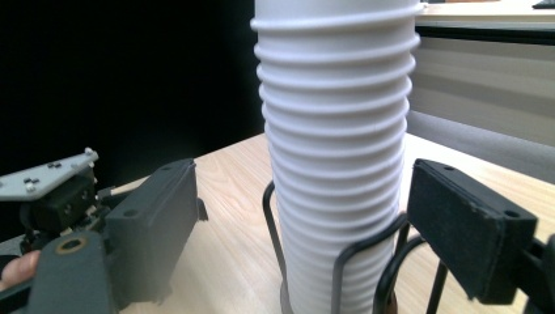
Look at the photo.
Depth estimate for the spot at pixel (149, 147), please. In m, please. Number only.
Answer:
1.111
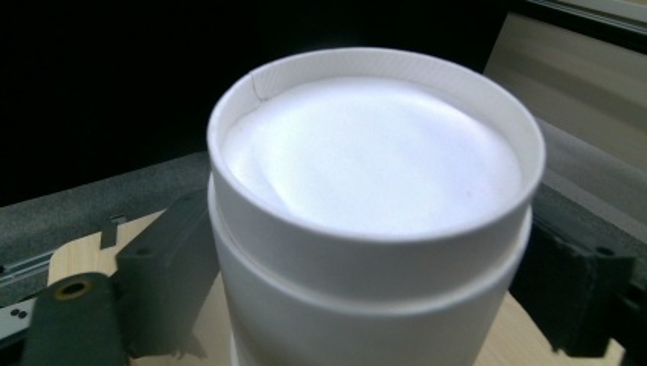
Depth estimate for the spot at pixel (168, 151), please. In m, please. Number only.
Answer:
1.231
